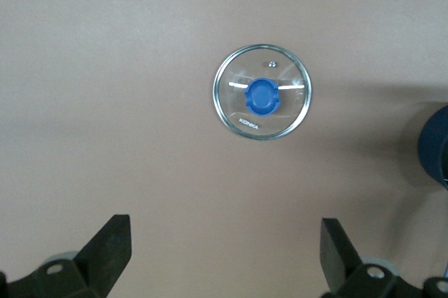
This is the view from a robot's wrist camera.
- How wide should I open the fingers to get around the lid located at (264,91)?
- 0.174 metres.
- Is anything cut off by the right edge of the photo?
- Yes, a dark blue object is cut off by the right edge.
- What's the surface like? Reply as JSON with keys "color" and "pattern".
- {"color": "light beige-grey", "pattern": "plain"}
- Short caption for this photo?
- Glass lid with blue knob before a gripper
